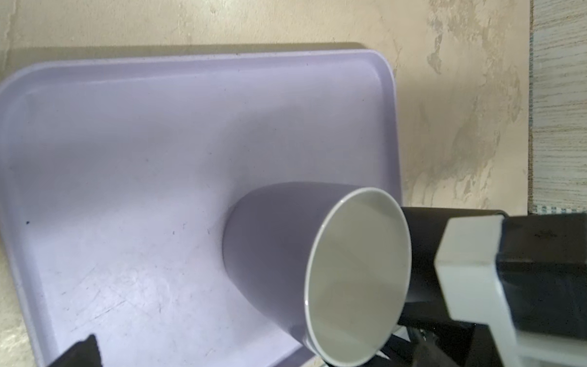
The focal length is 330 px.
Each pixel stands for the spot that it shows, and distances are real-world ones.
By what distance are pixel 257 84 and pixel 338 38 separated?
0.10m

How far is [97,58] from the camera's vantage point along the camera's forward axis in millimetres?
162

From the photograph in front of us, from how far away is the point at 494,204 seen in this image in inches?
21.07

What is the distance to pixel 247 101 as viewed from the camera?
0.22 m

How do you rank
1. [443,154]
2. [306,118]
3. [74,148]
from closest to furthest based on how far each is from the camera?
[74,148] → [306,118] → [443,154]

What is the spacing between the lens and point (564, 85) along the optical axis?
0.62 metres

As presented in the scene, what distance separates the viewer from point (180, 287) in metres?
0.20

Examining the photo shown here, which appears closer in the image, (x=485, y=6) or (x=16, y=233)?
(x=16, y=233)

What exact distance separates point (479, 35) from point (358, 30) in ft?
0.83

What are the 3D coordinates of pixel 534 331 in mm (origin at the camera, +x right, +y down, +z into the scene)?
(86, 50, 131)

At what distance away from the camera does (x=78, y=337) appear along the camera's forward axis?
0.16 m

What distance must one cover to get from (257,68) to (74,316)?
0.18 meters

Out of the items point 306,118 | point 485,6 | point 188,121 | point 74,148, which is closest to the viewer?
point 74,148

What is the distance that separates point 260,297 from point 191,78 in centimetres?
13.0

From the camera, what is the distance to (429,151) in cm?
39.6

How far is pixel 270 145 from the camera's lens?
0.24 m

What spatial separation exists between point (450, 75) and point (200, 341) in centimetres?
39.2

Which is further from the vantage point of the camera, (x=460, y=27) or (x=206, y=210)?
(x=460, y=27)

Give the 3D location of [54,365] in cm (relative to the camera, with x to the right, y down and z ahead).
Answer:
(-5.8, 4.1, 7.4)

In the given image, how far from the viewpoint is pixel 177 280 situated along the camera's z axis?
7.77 inches

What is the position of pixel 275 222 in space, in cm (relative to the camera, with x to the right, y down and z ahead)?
(-1.1, 2.0, 18.4)

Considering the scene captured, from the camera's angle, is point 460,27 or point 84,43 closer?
point 84,43

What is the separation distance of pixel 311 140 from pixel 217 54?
9.7 centimetres
